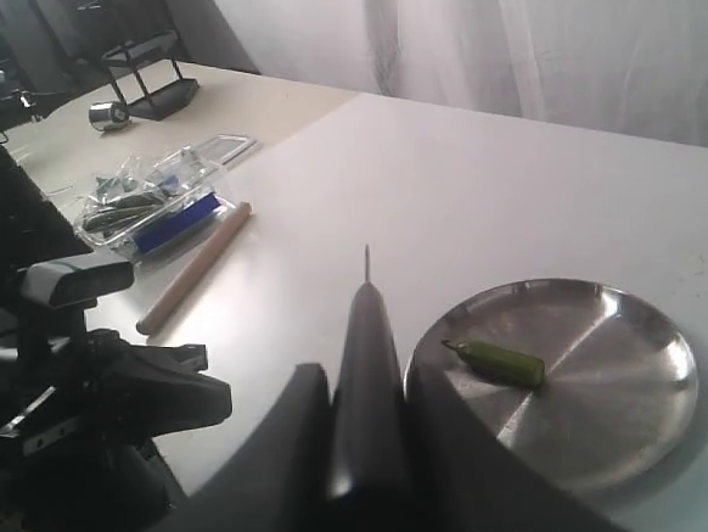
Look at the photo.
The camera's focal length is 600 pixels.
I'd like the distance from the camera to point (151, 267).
Approx. 97.7 cm
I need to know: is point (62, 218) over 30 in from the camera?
Yes
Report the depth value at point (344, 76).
Approx. 154.4 cm
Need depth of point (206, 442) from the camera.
Approx. 64.5 cm
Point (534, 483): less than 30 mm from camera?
No
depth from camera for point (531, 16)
Approx. 94.5 cm
